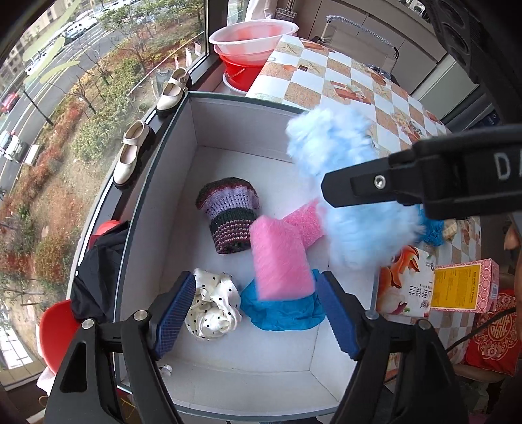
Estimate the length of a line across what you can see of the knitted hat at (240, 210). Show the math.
Physical size ≈ 5.9 cm
Edges: (209, 224), (259, 202)
Size in the image = √((259 - 209)² + (224 - 202)²) = 55 px
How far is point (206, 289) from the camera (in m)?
0.17
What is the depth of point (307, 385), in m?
0.16
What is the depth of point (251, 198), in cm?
21.1
